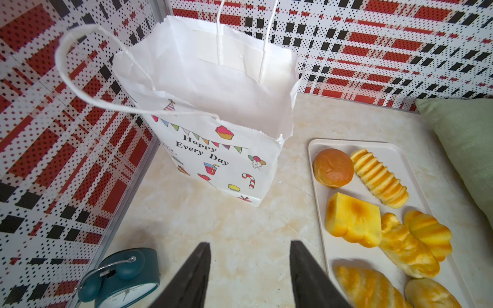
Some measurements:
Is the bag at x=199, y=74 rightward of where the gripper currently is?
No.

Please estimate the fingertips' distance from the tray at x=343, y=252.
14.0 in.

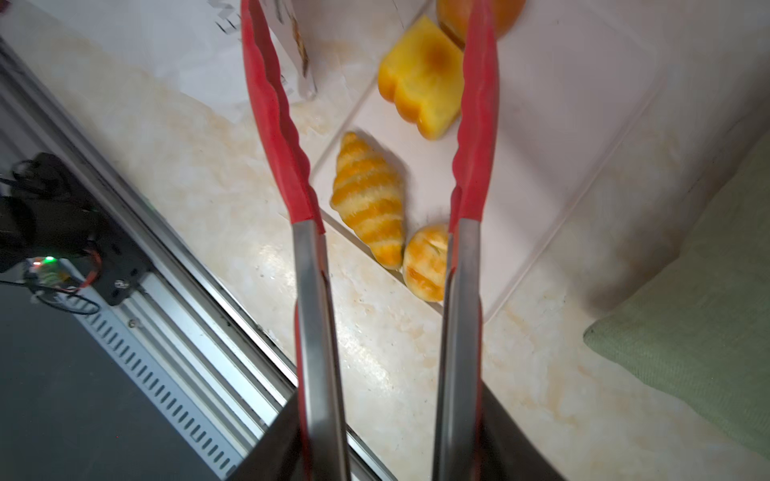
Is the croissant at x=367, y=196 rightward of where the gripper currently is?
No.

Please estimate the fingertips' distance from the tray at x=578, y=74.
15.4 in.

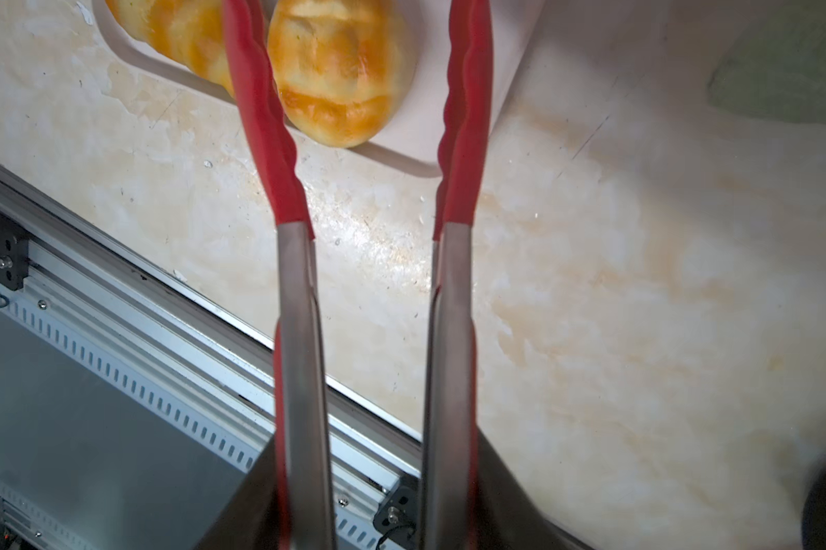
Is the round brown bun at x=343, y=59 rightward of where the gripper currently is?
No.

